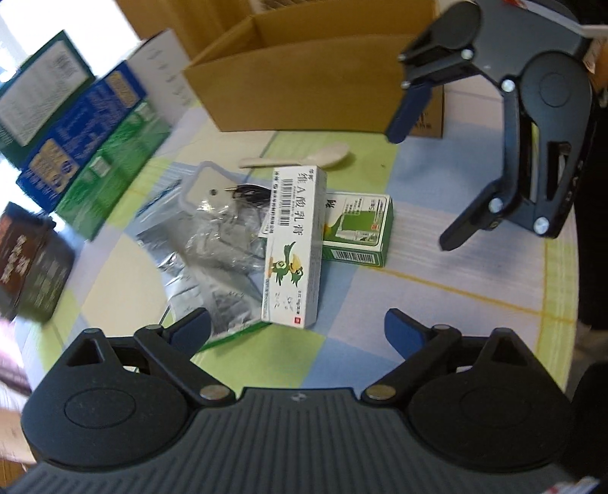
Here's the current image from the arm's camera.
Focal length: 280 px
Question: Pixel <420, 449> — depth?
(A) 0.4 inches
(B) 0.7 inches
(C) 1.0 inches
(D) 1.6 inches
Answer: (D)

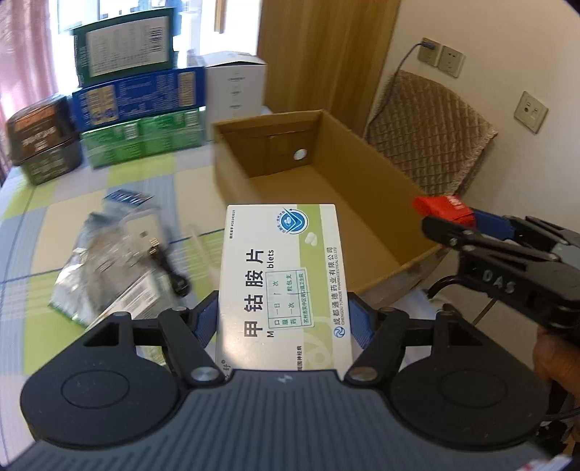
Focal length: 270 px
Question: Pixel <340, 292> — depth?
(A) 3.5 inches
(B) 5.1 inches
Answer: (B)

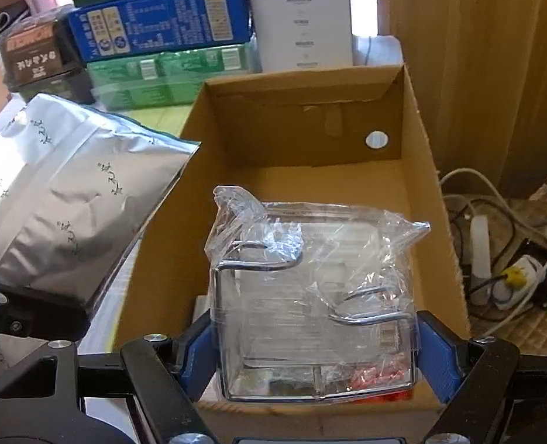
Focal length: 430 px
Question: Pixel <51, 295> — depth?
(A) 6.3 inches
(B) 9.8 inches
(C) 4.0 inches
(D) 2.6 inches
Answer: (A)

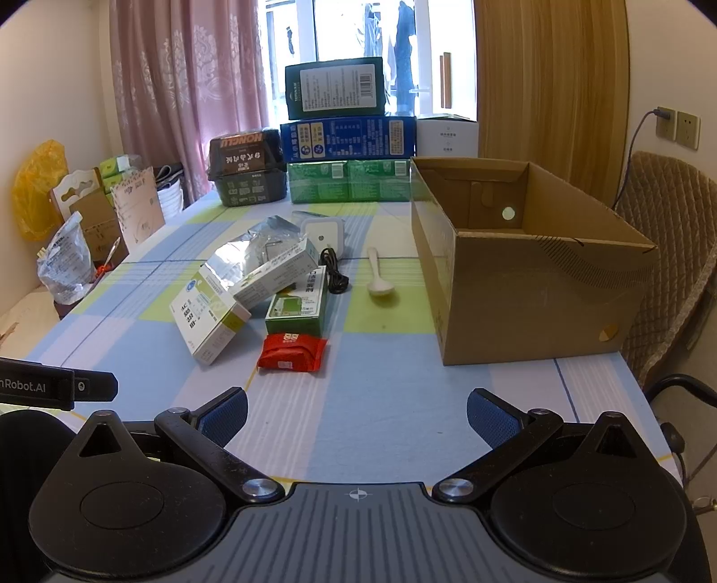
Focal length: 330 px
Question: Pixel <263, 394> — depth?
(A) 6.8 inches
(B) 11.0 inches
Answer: (B)

